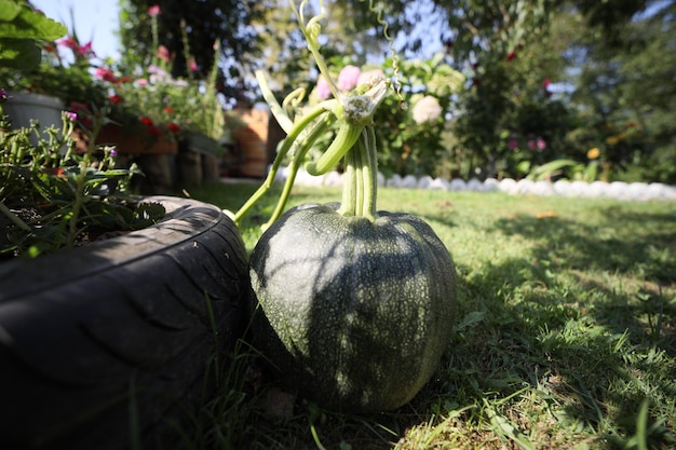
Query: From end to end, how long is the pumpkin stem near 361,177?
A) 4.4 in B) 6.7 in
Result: A) 4.4 in
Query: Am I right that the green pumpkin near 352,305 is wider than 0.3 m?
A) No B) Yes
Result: A) No
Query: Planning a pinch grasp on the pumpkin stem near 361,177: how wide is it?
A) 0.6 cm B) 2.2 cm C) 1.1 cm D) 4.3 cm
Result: D) 4.3 cm
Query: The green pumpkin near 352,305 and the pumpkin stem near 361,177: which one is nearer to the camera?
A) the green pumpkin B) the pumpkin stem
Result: A) the green pumpkin
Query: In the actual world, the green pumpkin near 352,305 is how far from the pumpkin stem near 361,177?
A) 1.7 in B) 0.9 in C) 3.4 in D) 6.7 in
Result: D) 6.7 in
